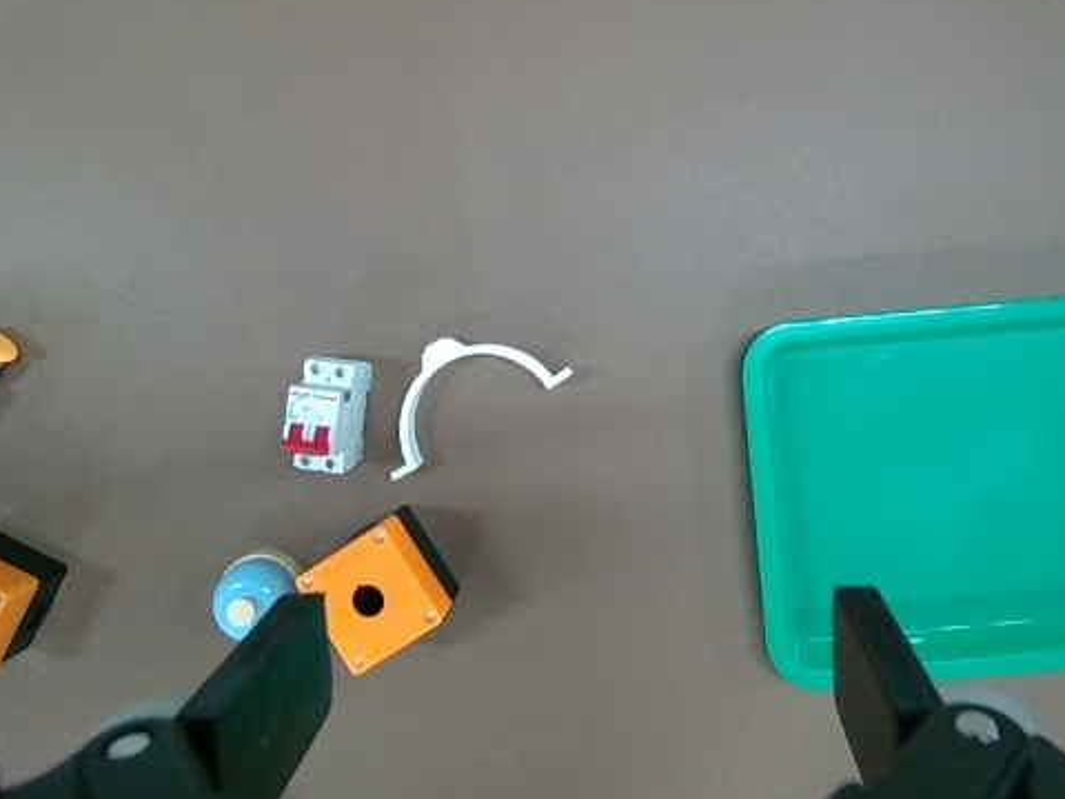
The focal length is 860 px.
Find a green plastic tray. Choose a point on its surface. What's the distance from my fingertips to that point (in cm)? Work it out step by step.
Where the fingertips would meet: pixel (581, 604), depth ≈ 16.4 cm
Green plastic tray: pixel (1003, 464), depth ≈ 62.5 cm
Forward = object depth - fingertip depth = 62.5 - 16.4 = 46.1 cm
Right of the fingertips ≈ 27.8 cm
Down from the fingertips ≈ 6.7 cm
Distance = √(forward² + right² + down²) = √(46.1² + 27.8² + 6.7²) = 54.2 cm
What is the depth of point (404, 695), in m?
0.636
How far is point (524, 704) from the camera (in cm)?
63.5
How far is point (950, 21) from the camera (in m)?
0.626
